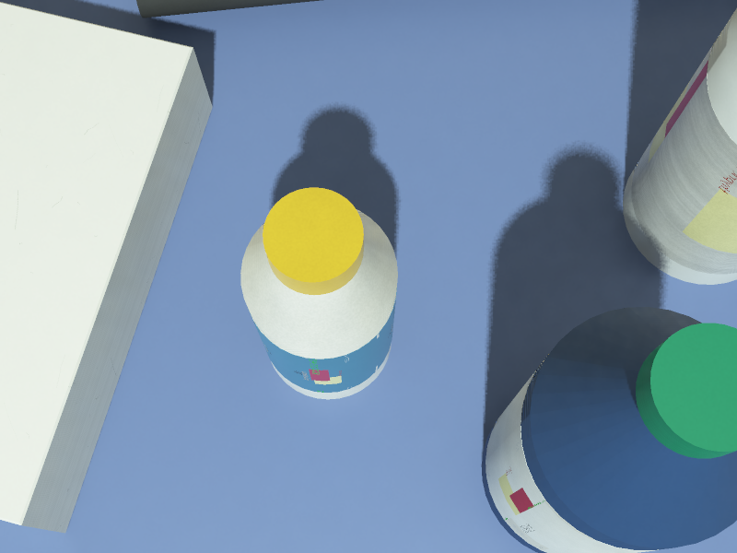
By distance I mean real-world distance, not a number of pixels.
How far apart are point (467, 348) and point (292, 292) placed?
0.418 feet

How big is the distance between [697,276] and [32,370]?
0.877ft

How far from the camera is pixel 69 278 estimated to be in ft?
1.186

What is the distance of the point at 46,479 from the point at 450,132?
0.733ft

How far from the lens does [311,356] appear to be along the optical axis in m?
0.326

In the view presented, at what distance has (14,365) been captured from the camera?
1.153ft

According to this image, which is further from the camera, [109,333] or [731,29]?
[109,333]

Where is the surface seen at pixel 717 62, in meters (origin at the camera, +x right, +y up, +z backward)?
(0.112, 0.069, -0.312)

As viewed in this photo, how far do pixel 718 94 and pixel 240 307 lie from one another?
207 mm

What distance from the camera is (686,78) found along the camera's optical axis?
1.463ft

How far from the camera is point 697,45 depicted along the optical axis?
0.451 m

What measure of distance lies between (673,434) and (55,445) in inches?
8.78

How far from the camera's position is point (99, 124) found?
380 mm

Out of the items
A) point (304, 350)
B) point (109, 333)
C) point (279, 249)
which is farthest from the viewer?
point (109, 333)

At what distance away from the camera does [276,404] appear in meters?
0.401

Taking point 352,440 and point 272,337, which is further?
point 352,440

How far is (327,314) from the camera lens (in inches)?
12.06

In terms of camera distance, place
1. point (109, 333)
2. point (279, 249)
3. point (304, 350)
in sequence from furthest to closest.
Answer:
point (109, 333) → point (304, 350) → point (279, 249)

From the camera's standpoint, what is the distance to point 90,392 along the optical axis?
0.372 m

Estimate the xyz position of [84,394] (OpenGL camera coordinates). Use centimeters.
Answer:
(-10.7, -4.4, -36.6)

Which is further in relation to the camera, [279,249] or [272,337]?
[272,337]

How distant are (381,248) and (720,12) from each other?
0.240m

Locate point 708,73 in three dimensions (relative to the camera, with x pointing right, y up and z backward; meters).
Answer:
(0.112, 0.067, -0.320)
